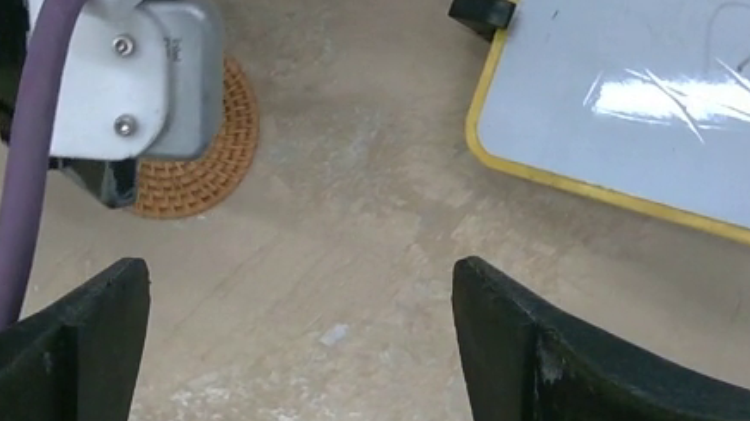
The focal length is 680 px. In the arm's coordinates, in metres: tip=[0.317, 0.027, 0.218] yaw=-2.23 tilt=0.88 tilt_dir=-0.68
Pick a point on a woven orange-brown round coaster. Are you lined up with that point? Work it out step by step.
Woven orange-brown round coaster: at (174, 188)
Going straight down, the gripper lands at: (295, 224)
Gap right in the image: about -0.062 m
Gap up in the image: about 0.020 m
Image right, in the arm's axes = (cos(yaw), sin(yaw)) = (cos(-2.23), sin(-2.23)) = (-0.612, -0.790)
Image up, in the arm's axes = (-sin(yaw), cos(yaw)) = (0.790, -0.612)
Move = gap right * image right + gap up * image up = -0.062 * (-0.612, -0.790) + 0.020 * (0.790, -0.612) = (0.054, 0.037) m
New position = tip + move = (0.317, 0.027) + (0.054, 0.037) = (0.371, 0.064) m
Distance to move = sqrt(0.054^2 + 0.037^2) = 0.065 m
Lined up (within 0.02 m)? 0.065 >= 0.02, so no
